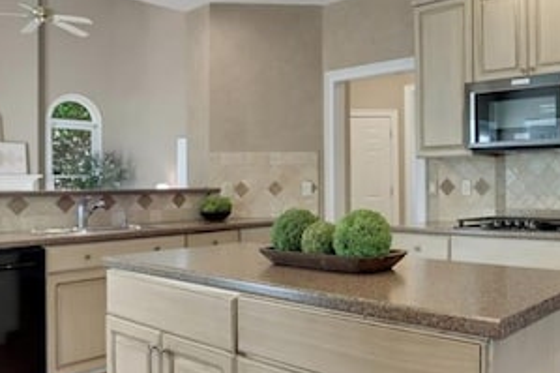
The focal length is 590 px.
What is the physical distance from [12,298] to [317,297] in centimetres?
249

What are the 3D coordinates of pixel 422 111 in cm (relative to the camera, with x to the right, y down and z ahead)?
(100, -52, 398)

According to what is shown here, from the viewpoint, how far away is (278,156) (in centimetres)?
519

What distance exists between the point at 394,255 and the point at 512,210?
94.1 inches

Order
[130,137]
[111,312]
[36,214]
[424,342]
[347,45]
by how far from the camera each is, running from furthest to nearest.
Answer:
1. [130,137]
2. [347,45]
3. [36,214]
4. [111,312]
5. [424,342]

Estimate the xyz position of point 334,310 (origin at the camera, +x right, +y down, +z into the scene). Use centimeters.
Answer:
(14, 30, 143)

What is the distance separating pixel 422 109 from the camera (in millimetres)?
3979

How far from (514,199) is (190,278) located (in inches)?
105

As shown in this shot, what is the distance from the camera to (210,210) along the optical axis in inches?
189

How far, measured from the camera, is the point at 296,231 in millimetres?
1897

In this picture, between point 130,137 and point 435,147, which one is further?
point 130,137

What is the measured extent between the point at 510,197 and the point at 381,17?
183 centimetres

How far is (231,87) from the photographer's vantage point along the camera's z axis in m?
5.18

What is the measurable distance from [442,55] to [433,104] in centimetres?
33

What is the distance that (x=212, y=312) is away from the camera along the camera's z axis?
180 cm

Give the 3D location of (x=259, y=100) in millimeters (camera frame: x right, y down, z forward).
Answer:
(-146, -744, 5184)

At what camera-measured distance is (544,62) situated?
3.29m

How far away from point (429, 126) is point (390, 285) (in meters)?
2.64

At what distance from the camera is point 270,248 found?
1969 millimetres

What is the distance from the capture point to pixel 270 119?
519cm

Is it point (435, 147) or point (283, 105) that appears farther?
point (283, 105)

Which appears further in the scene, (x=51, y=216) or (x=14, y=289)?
(x=51, y=216)

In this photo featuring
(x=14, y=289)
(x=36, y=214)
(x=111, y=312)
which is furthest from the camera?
(x=36, y=214)
